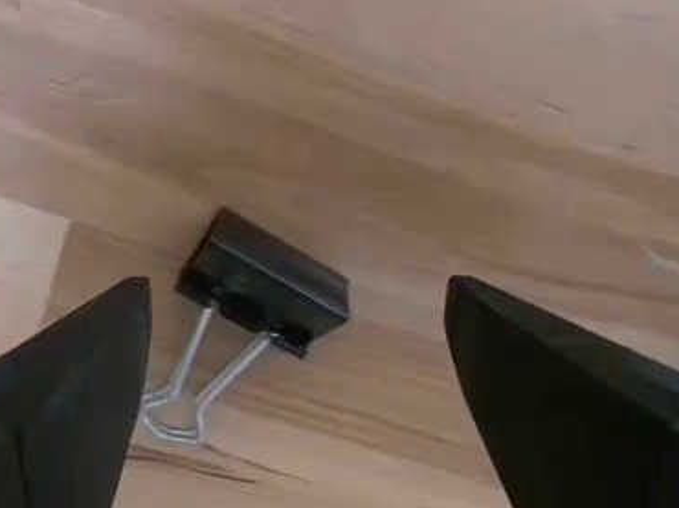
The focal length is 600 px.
<question>How far does the binder clip @ [265, 290] sit to either side of the jaws? (in inches)</question>
<answer>left by 0.3 inches</answer>
<question>How far in front of the tool tip does the binder clip @ [265, 290] sit along the approach axis, ignoring sideways offset? (in inches)</question>
<answer>0.6 inches</answer>
